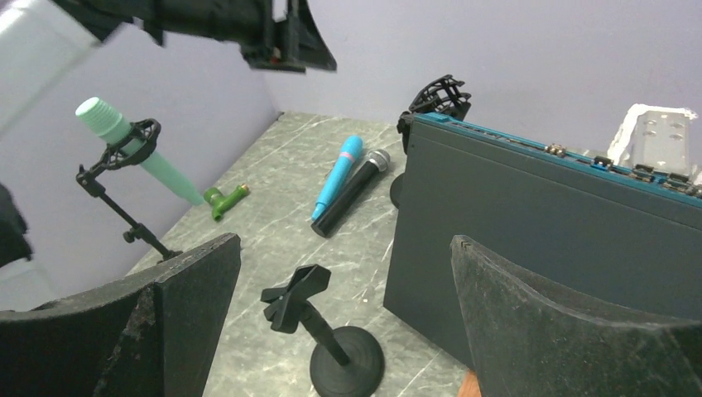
What's the depth of the spot at 437,171 in this frame?
=> 15.9 inches
Does the spot at 66,329 appear deeper in the image than the spot at 674,128?
=> no
What depth does the camera see the spot at 584,188 at?
=> 12.1 inches
From where the camera stands, is the spot at 93,308 or the spot at 175,117 closer?
=> the spot at 93,308
How much distance separates the camera from the spot at 195,119?
=> 34.3 inches
What's the 3D distance the spot at 93,308 to the spot at 674,128?
=> 17.8 inches
